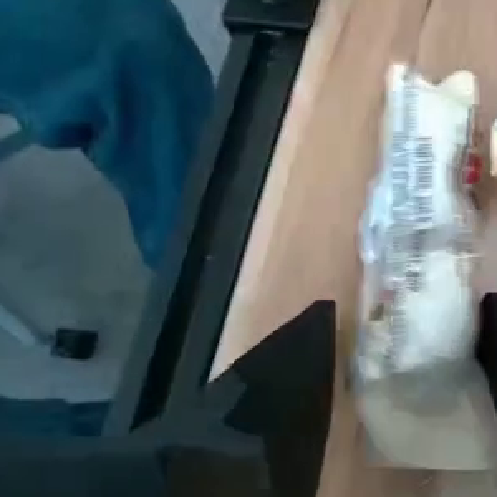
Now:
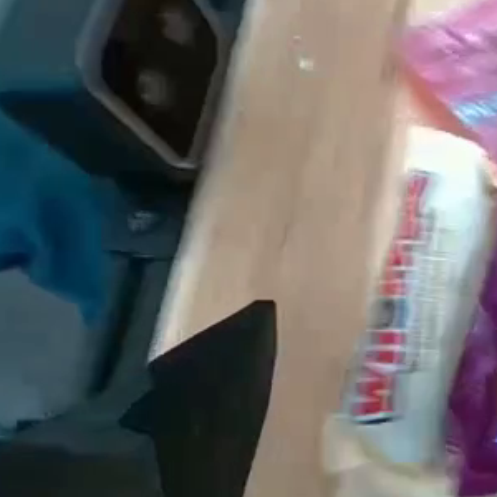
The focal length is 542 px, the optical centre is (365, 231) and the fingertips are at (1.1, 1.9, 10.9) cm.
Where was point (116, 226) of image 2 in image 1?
[247, 1]
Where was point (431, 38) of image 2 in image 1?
out of view
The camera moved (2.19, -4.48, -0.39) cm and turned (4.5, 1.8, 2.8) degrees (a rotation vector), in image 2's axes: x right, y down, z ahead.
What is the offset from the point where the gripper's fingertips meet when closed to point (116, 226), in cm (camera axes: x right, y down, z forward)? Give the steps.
In image 1: (247, 1)
Lens distortion: small
With the camera's turn undone = (247, 1) rotated by (-4.5, -1.8, -2.8) degrees = (223, 54)
Disparity in y = 54 − 226 = -172 px
Pixels from centre = 54 − 231 = -177 px
Depth = (focal length × move down − pixels from centre × move ahead) ÷ disparity = (542 × (-4.48) − (-177) × (-0.39)) ÷ (-172) = (-2428.16 − 69.03) ÷ (-172) = -2497.19 ÷ (-172) = 14.5 cm
Right of the camera = (x − centre x) × depth ÷ focal length = (116 − 365) × 14.5 ÷ 542 = -6.7 cm
Down from the camera = (y − centre y) × depth ÷ focal length = (226 − 231) × 14.5 ÷ 542 = -0.1 cm
From the fingertips = (right, down, depth) − fingertips = (-6.7, -0.1, 14.5) − (1.1, 1.9, 10.9) = (-7.8, -2.0, 3.6) cm
Between the fingers? no
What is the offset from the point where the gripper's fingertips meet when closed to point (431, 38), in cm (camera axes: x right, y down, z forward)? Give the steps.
In image 1: out of view, so can't triangulate
Estimated depth ≈ 15.7 cm
Right of the camera = (x − centre x) × depth ÷ focal length = (431 − 365) × 15.7 ÷ 542 = 1.9 cm
Down from the camera = (y − centre y) × depth ÷ focal length = (38 − 231) × 15.7 ÷ 542 = -5.6 cm
From the fingertips = (right, down, depth) − fingertips = (1.9, -5.6, 15.7) − (1.1, 1.9, 10.9) = (0.8, -7.5, 4.8) cm
Between the fingers? no
